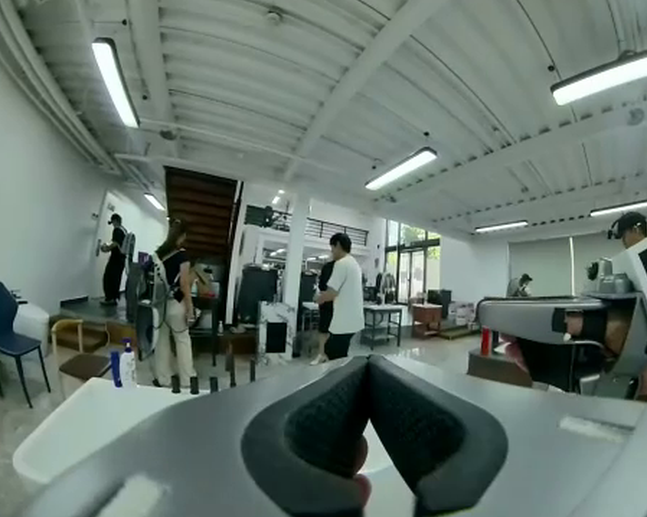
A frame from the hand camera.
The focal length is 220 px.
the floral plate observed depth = Not in this picture
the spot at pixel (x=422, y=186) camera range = 3.10 metres
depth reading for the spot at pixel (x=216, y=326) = 2.95 metres
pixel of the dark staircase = (x=205, y=202)
